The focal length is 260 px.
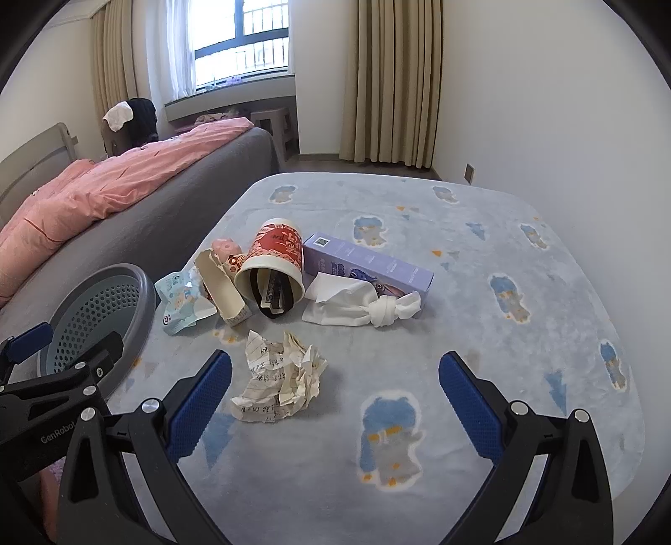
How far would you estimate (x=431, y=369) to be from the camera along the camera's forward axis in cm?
22.4

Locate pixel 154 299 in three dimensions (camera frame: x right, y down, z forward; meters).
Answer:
(-0.246, 0.025, 0.285)

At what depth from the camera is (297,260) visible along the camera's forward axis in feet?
0.859

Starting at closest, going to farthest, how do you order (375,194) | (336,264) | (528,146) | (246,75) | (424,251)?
(336,264) → (424,251) → (375,194) → (528,146) → (246,75)

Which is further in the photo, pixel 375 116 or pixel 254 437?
pixel 375 116

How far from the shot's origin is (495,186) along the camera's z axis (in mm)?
877

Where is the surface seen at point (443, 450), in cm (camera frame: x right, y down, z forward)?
(8.9, 14.1, 16.5)

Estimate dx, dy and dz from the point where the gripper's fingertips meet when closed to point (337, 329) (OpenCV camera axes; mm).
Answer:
(0, 14, 132)

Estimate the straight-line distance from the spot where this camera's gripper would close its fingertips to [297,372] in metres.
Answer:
0.076

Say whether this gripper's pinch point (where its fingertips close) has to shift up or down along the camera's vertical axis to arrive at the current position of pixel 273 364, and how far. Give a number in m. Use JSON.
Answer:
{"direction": "down", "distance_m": 0.029}

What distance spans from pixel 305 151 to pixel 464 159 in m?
1.300

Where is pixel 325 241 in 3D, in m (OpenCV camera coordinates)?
(-0.013, -0.047, 0.301)

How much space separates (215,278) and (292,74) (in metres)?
2.176

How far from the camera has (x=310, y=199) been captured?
1.560 feet

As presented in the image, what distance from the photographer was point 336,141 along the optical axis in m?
1.848

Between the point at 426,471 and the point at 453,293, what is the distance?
0.685 feet

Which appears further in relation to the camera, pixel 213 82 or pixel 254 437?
pixel 213 82

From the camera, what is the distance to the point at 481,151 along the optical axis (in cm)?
95.7

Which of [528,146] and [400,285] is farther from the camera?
[528,146]

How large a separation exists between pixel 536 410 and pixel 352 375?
19.7 centimetres

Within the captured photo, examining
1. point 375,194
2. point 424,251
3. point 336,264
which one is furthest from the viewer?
point 375,194

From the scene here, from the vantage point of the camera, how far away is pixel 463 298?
0.288 m

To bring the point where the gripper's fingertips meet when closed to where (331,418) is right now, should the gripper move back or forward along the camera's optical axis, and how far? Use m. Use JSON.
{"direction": "forward", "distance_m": 0.065}

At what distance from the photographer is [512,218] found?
443 mm

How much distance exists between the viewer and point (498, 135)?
0.783 metres

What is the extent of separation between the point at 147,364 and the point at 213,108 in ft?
8.204

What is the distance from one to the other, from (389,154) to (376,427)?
193.8cm
